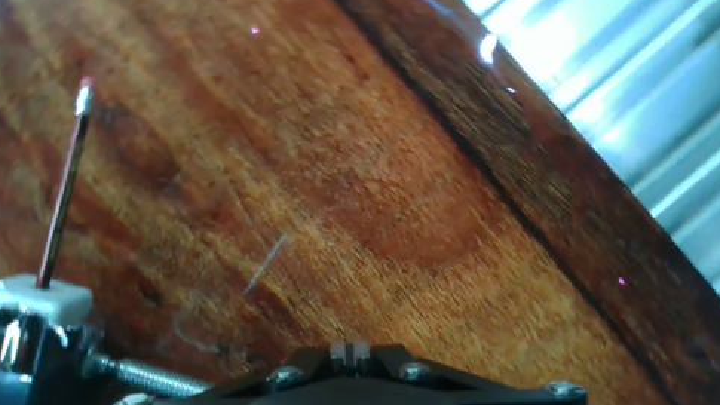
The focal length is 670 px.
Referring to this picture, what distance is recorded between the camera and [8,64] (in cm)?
41.6

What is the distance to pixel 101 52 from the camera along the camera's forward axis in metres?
0.416

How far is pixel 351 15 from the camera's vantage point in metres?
0.417

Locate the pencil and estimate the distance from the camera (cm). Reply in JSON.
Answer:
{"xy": [66, 190], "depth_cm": 38.6}

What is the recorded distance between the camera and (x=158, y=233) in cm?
42.1

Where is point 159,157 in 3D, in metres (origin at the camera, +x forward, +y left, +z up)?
(0.419, 0.125, 0.028)

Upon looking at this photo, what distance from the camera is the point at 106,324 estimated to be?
422 millimetres

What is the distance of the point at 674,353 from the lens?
16.81 inches

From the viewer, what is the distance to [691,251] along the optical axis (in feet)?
1.397

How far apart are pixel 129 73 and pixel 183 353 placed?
0.178 meters

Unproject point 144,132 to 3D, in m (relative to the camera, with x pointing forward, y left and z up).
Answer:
(0.418, 0.134, 0.044)

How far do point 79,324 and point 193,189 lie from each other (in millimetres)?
103

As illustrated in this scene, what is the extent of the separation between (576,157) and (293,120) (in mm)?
180

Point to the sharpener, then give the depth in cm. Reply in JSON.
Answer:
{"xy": [30, 303], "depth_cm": 33.1}

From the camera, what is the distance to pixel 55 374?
1.126 ft

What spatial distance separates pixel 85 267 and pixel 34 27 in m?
0.153
